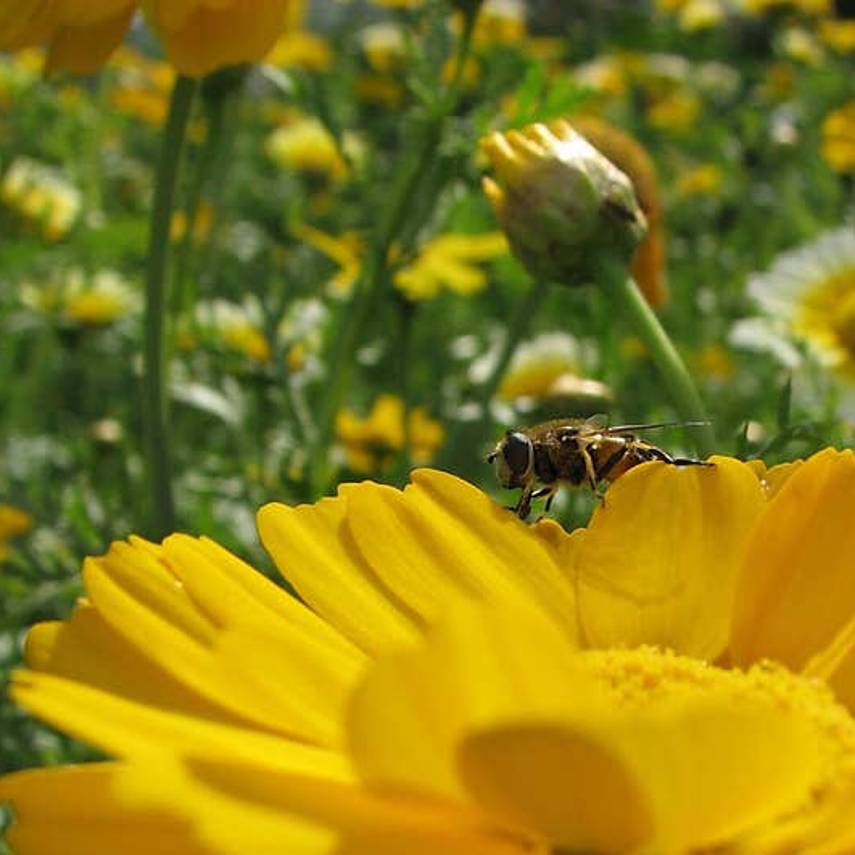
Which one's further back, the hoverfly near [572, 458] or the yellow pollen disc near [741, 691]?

It would be the hoverfly.

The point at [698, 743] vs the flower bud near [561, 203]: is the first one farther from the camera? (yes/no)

no

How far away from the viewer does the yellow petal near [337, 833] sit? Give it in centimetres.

10.5 cm, roughly.

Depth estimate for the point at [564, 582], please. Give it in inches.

Roughly 5.5 in.

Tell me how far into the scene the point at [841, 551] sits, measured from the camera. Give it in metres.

Approximately 0.133 m.

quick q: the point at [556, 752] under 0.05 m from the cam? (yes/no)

no

